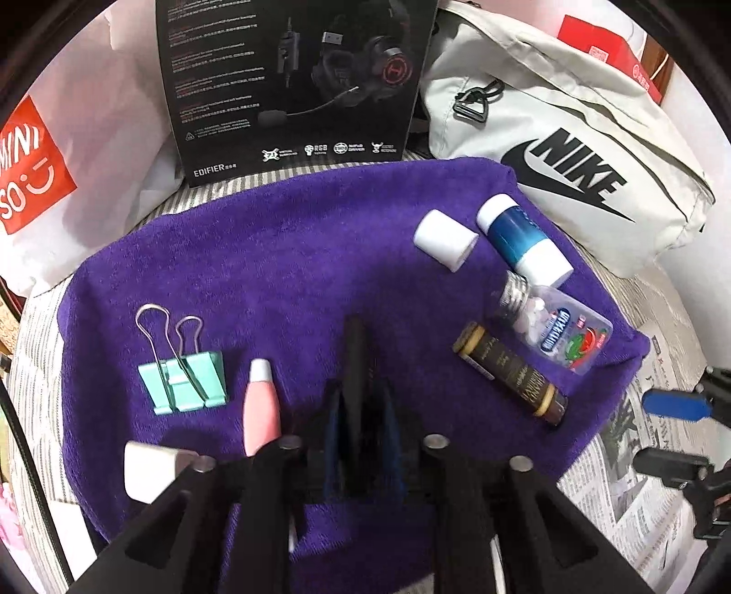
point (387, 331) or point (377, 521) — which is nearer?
point (377, 521)

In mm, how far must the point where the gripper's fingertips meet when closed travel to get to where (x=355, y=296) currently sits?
52

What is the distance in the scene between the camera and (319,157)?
221mm

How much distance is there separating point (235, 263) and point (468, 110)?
22.6cm

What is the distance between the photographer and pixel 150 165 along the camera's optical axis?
15.4 centimetres

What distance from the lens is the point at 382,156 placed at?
0.779 ft

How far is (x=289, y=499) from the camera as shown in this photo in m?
0.060

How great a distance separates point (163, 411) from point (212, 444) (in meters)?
0.029

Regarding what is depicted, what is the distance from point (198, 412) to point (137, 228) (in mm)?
178

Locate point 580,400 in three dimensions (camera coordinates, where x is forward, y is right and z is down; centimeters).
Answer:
(12.4, 13.0, 4.9)

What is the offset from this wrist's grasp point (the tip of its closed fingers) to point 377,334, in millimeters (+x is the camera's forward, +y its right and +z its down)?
(13, 8, -26)

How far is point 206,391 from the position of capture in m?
0.111

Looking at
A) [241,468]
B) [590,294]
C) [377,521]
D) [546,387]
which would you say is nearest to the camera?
[241,468]

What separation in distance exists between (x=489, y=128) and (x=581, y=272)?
0.485 ft

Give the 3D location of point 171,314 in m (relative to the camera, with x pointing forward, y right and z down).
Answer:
(0.135, -0.109, -0.002)

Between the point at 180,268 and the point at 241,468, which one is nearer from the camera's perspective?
the point at 241,468

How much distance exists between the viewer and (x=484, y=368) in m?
0.131

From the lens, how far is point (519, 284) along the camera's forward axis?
133 mm

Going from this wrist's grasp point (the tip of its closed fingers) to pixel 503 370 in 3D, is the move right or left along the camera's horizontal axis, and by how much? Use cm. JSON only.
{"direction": "right", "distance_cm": 7.3}

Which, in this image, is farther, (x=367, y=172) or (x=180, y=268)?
(x=367, y=172)

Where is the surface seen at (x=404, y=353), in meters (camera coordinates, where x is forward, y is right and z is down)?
(0.139, 0.021, 0.018)

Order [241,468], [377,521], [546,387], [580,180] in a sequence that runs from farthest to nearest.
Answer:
[580,180] > [546,387] > [377,521] > [241,468]

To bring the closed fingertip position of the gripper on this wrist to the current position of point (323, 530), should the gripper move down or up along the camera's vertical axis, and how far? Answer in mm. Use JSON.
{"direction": "down", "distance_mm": 56}

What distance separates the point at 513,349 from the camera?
0.483 feet

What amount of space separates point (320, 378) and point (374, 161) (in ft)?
0.700

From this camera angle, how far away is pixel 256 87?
5.72 inches

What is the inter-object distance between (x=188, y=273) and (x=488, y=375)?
180 mm
